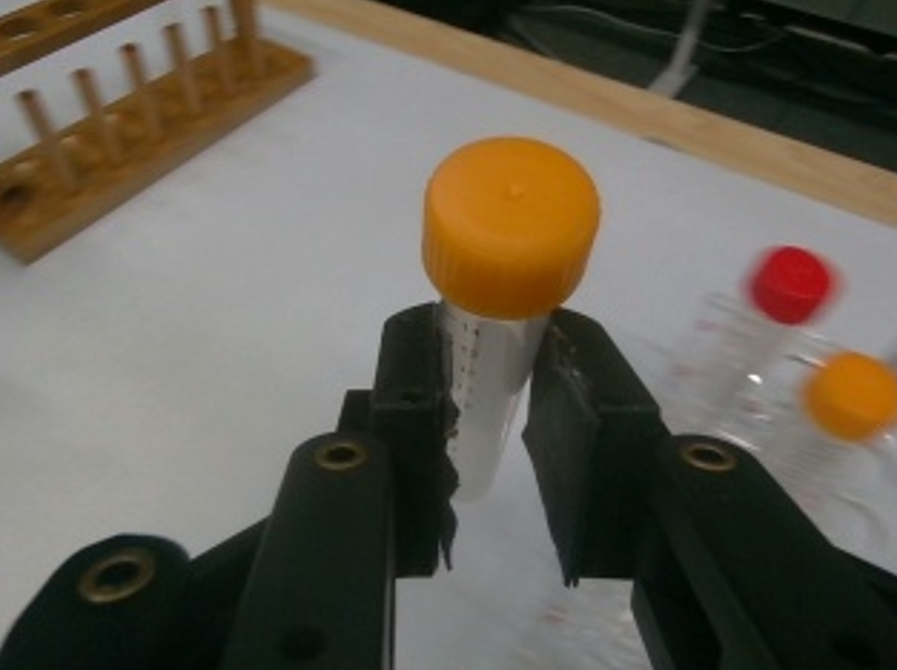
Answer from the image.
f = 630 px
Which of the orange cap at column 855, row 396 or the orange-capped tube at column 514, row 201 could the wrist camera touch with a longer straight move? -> The orange cap.
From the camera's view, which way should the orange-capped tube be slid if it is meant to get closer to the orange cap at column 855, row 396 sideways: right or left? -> Right.
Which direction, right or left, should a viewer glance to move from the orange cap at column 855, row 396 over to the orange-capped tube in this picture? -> Left.
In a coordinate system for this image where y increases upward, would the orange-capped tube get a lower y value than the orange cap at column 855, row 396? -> No.
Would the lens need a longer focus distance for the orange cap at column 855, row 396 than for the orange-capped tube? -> Yes.
